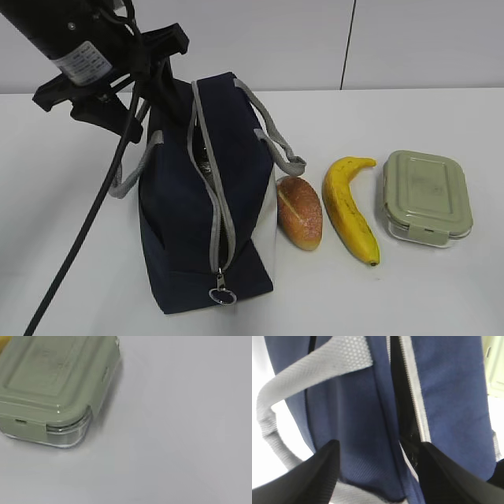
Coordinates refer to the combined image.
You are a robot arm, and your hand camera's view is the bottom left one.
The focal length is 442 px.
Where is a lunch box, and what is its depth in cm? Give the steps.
Position in the image: (51, 378)
Opposite edges: (5, 347), (101, 407)
Apparent size = √((101 − 5)² + (407 − 347)²) = 113 px
Real size ≈ 11.0 cm
Distance = focal length × real size / apparent size = 442 × 11.0 / 113 = 43.0 cm
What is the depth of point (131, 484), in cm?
39.9
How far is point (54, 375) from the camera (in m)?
0.397
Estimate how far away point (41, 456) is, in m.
0.422
